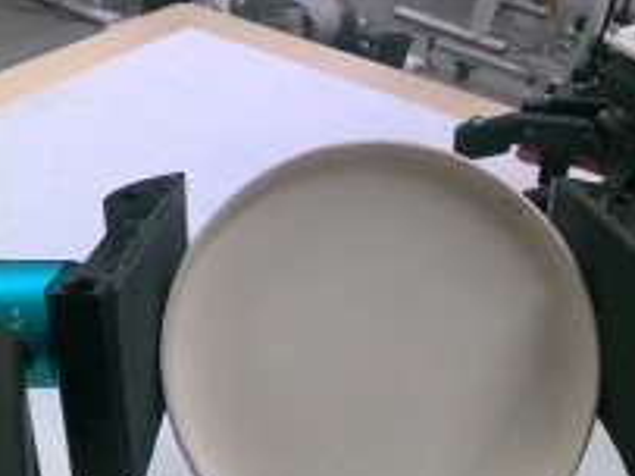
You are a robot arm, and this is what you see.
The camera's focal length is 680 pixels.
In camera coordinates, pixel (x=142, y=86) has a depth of 22.3in.
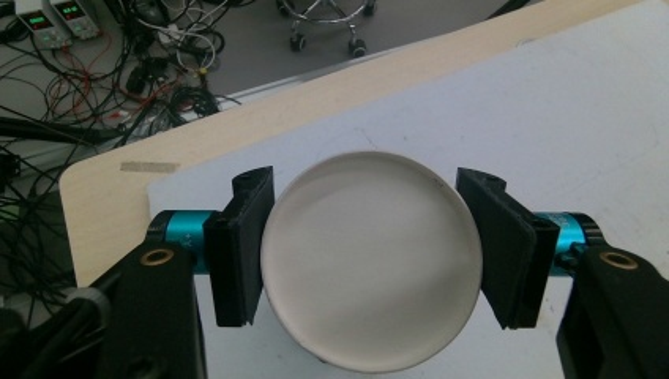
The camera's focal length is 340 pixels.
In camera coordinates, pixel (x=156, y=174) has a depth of 15.5in.
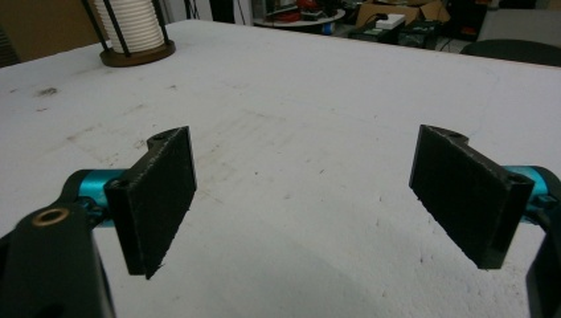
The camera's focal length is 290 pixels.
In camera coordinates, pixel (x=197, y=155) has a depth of 8.5in.
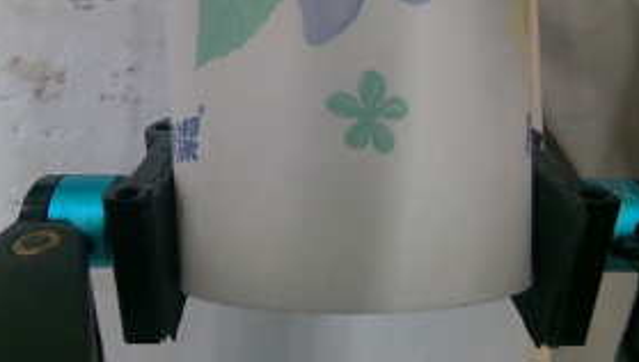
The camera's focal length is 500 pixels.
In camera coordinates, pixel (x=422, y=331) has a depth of 7.0in.
